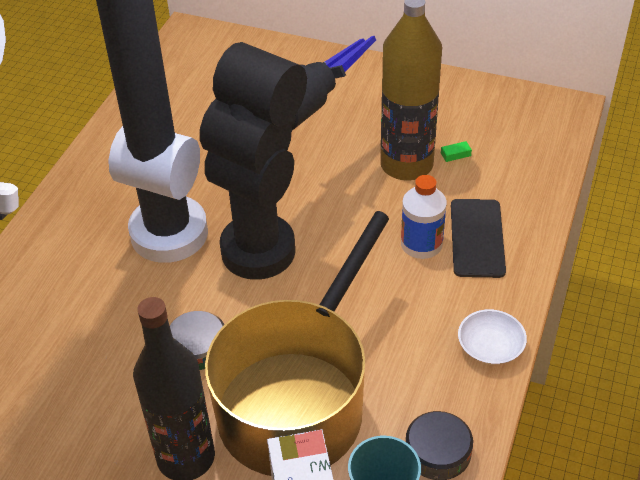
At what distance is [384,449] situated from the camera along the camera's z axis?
1212 mm

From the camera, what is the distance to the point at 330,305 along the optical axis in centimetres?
133.6

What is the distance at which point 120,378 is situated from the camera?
1.404 meters

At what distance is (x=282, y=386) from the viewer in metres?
1.384

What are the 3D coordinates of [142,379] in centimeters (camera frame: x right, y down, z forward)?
(-20.1, 15.8, 115.8)

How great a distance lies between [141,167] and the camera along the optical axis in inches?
56.28

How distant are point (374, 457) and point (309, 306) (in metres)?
0.225

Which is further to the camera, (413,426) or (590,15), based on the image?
(590,15)

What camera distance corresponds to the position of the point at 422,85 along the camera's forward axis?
1518 millimetres

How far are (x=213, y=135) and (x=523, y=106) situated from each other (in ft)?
2.133

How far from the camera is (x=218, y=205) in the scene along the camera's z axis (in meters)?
1.629

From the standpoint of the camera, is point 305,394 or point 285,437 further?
point 305,394

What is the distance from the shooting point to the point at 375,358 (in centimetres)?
141.6

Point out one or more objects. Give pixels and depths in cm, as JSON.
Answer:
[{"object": "bowl", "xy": [492, 336], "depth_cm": 143.2}, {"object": "bottle", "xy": [423, 219], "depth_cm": 147.8}]

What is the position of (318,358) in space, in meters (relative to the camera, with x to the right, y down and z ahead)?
(-0.002, 0.164, 1.413)

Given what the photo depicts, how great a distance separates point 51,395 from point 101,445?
113mm

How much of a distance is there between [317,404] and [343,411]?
0.133 m
